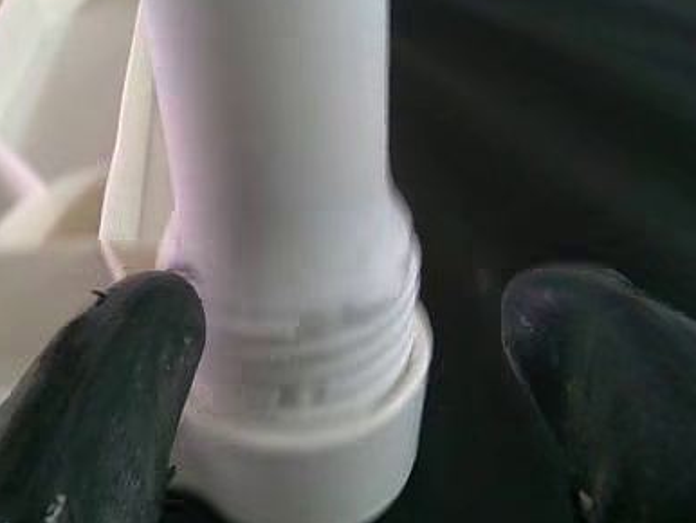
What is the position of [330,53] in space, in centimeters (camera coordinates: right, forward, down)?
(-0.3, 10.2, -2.9)

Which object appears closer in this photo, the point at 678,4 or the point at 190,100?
the point at 190,100

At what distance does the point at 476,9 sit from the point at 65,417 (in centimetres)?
38.2

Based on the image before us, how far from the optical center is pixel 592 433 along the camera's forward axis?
7.9 cm

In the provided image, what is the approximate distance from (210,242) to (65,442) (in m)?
0.061

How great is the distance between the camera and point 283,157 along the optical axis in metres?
0.109

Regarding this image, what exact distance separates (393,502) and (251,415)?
0.042 metres

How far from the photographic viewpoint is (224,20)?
9.7 centimetres

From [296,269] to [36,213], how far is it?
101 millimetres

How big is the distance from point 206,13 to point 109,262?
0.091 meters

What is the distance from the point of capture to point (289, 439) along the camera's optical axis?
137 mm

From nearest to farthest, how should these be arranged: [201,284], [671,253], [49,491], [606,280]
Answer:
[49,491] → [606,280] → [201,284] → [671,253]

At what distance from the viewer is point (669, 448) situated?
6.8 cm

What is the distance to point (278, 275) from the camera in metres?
0.121

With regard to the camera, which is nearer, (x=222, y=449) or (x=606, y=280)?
(x=606, y=280)

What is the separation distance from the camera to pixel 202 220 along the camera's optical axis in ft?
0.392

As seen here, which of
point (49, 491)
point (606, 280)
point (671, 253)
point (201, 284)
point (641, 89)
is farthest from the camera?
point (641, 89)

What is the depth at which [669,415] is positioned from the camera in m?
0.069

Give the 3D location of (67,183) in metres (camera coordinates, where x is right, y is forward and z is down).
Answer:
(-0.078, 0.197, -0.022)

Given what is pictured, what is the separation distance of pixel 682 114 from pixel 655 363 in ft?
0.823

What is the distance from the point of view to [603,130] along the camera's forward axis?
28.2 cm

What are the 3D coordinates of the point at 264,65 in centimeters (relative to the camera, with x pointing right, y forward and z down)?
(-1.2, 10.0, -2.7)

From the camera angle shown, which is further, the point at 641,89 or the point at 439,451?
the point at 641,89
